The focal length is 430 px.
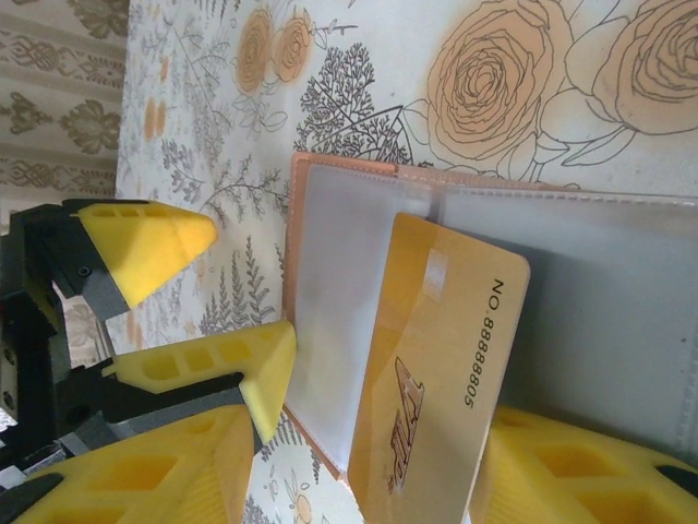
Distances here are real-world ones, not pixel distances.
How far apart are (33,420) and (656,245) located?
0.173 meters

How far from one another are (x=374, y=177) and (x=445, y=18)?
4.8cm

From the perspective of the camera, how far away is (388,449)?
10.7 cm

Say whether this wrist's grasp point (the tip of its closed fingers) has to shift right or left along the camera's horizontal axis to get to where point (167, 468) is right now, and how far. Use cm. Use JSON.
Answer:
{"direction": "left", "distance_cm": 3.3}

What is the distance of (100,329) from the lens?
0.594 meters

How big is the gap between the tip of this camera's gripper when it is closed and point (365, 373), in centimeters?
3.0

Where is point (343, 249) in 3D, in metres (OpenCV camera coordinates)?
(-0.003, -0.004, 0.145)

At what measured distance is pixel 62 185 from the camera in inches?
21.56

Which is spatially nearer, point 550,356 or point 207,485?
point 207,485

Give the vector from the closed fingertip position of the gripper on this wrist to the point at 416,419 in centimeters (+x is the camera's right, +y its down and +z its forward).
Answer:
(1.3, 0.0, 0.4)

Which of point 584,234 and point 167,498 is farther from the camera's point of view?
point 584,234

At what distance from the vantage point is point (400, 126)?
0.129 m

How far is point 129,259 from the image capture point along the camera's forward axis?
0.214 meters

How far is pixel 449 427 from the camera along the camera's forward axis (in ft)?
0.282

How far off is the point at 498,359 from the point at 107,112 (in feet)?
2.046

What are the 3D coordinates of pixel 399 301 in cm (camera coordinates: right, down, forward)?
(1.2, 1.0, 10.9)

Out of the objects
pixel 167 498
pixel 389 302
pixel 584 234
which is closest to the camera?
pixel 167 498

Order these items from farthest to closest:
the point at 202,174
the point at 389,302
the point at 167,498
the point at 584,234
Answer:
1. the point at 202,174
2. the point at 389,302
3. the point at 584,234
4. the point at 167,498

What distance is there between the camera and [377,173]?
13.4 centimetres

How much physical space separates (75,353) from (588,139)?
2.384 feet

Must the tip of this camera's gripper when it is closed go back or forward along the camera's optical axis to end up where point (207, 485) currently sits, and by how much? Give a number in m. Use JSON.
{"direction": "back", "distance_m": 0.026}

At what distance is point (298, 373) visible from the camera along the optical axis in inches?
6.66

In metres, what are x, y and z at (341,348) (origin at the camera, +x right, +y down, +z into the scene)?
(-0.003, 0.029, 0.144)

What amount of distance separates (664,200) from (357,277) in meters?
0.084

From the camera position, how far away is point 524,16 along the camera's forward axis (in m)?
0.097

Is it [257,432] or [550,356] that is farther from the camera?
[257,432]

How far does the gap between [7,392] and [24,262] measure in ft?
0.187
